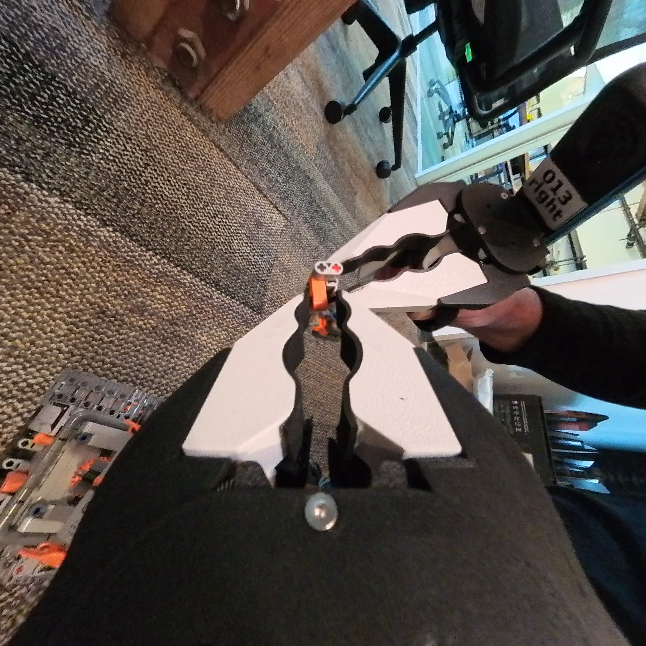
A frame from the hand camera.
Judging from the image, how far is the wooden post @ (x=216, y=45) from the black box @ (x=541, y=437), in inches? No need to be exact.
About 84 inches, straight-line.
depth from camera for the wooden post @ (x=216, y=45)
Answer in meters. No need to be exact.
Approximately 0.39 meters.
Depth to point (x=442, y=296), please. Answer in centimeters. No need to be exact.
Roughly 16 centimeters.
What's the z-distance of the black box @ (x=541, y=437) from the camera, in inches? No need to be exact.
62 inches.
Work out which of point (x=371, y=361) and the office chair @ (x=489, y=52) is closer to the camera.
Point (x=371, y=361), I think.
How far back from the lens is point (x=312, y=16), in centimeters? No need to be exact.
Close to 36 centimeters.
